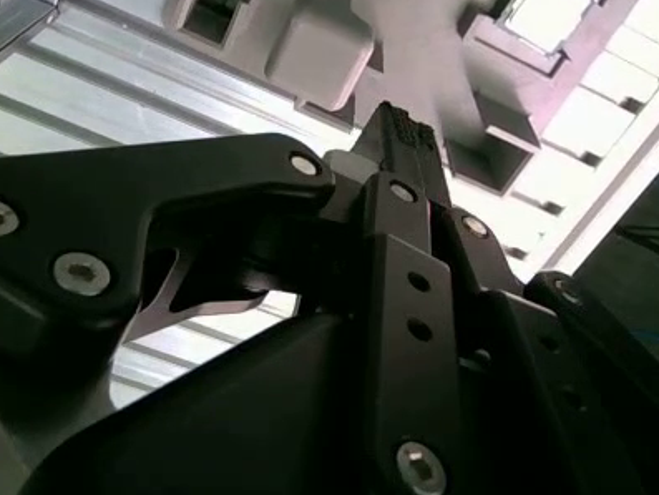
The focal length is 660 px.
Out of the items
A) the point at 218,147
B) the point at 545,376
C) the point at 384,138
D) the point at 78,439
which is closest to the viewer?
the point at 78,439

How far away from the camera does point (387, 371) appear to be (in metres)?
0.077

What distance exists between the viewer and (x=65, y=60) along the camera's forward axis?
0.366 metres

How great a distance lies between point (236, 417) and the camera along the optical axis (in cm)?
7.1

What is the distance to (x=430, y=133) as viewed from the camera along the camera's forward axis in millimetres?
172

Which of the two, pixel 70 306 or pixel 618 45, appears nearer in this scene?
pixel 70 306

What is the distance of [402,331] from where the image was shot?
85 mm

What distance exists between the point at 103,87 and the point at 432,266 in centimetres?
32.3

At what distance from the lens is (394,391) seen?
75 millimetres

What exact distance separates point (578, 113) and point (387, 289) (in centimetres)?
32.4

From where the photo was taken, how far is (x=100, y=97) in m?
0.378

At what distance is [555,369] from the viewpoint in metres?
0.089

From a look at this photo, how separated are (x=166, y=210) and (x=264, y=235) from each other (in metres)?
0.024

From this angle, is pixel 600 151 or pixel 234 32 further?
pixel 600 151

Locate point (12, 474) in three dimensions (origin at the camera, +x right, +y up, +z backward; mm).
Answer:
(-32, -23, -69)

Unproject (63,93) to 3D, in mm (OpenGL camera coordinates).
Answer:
(-154, 89, -378)

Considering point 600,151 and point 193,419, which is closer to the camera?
point 193,419

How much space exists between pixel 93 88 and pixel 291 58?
0.210 m

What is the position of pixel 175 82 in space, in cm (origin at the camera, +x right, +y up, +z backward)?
(-8.8, 9.5, -37.1)

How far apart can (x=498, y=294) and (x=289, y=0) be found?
271mm

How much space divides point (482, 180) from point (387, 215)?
0.257 metres

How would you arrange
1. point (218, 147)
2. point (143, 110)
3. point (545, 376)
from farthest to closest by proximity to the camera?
point (143, 110)
point (218, 147)
point (545, 376)

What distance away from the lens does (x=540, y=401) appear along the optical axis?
83 millimetres
